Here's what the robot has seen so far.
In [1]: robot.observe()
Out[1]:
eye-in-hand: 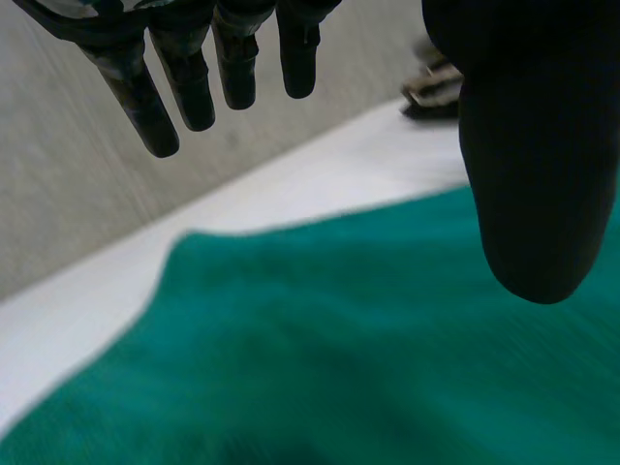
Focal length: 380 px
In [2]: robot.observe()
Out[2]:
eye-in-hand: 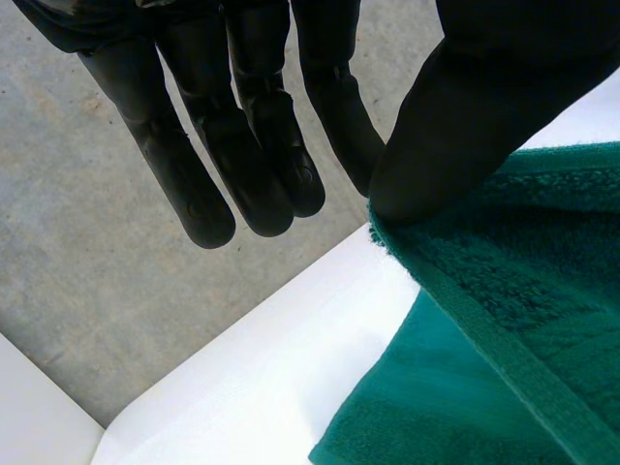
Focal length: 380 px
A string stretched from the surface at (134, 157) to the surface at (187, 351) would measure 0.333m.
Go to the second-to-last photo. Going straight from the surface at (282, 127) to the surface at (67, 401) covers 0.640m.
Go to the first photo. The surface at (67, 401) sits 0.287m from the camera.
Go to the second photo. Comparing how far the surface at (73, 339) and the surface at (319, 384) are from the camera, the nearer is the surface at (319, 384).
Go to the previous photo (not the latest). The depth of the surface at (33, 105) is 0.554m.
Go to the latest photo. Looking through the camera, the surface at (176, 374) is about 0.625m away.
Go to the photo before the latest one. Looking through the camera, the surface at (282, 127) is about 0.805m away.
